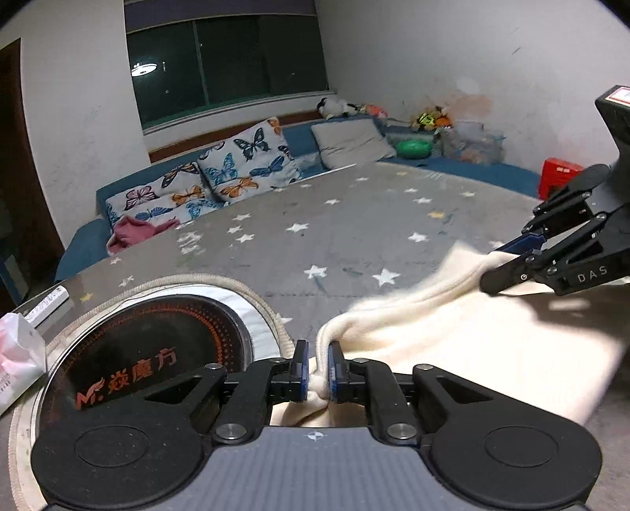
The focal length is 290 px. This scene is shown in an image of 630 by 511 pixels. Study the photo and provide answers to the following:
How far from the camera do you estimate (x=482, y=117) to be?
1684 millimetres

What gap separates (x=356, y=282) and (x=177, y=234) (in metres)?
0.328

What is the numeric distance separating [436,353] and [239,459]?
0.147 m

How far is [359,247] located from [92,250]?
3.815 ft

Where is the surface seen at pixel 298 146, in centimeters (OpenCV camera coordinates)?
(-13.6, -94.0, 197.8)

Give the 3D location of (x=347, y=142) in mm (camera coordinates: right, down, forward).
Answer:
(225, -1011, 2042)

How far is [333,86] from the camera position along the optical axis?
274.3 centimetres

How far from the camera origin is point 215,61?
2.048m

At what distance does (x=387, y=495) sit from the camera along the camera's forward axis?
4.0cm

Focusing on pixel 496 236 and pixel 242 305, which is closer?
pixel 242 305

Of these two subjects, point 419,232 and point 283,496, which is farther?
point 419,232

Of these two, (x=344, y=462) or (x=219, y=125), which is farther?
(x=219, y=125)

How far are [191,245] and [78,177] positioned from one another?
5.576 ft

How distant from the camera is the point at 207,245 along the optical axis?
1.228ft

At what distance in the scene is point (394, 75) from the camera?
6.885 feet

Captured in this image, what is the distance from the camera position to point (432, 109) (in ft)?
6.412

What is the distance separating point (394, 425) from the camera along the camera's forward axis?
6.3 cm

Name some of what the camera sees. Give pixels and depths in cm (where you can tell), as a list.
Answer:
- tissue pack [18, 354]
- cream garment [473, 338]: 17.2 cm
- round black cooktop [146, 350]: 21.7 cm
